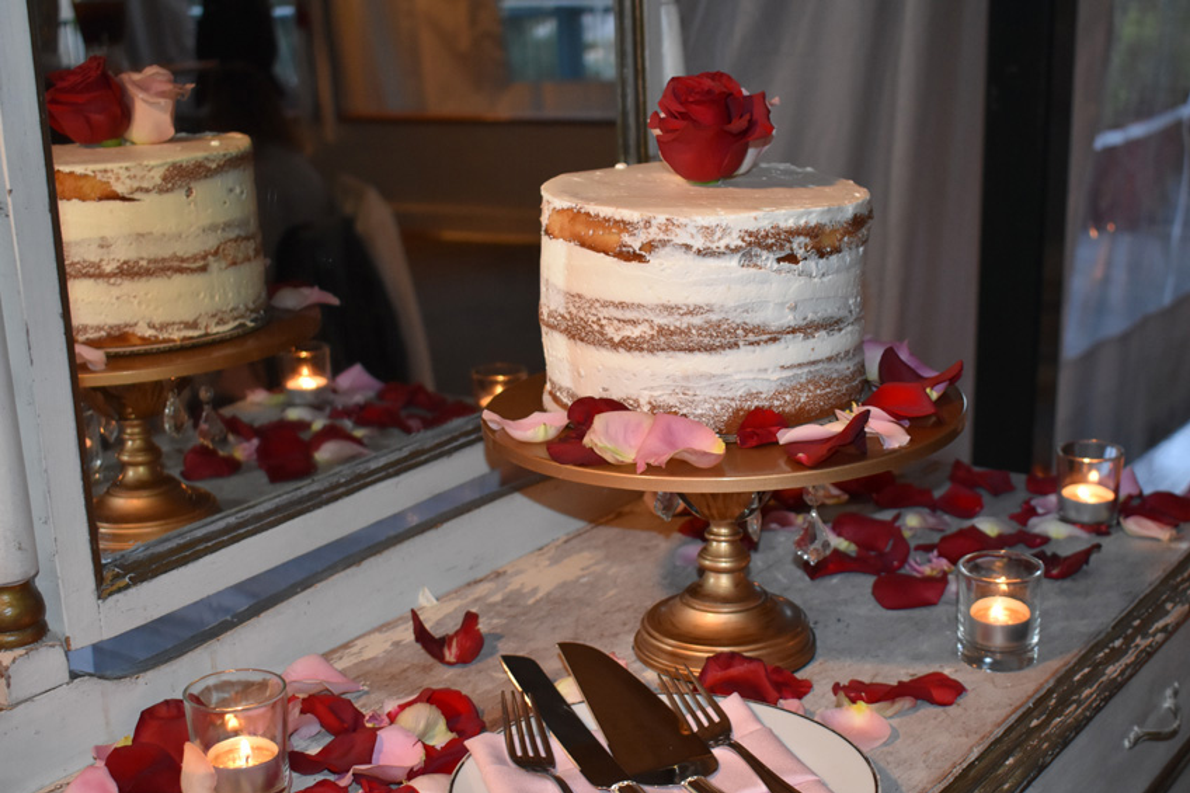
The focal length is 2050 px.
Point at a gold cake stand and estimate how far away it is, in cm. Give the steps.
Location: (723, 548)
Edges: (491, 451), (959, 434)
Size in the image = √((959 − 491)² + (451 − 434)²) = 468 px
True size ≈ 30.7 cm
Distance = focal length × true size ÷ size in the image = 2050 × 30.7 ÷ 468 = 134.5 cm
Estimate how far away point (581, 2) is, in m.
1.591
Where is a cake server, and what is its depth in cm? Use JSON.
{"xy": [674, 752], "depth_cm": 117.3}
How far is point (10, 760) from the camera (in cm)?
119.1
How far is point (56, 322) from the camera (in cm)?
117.1
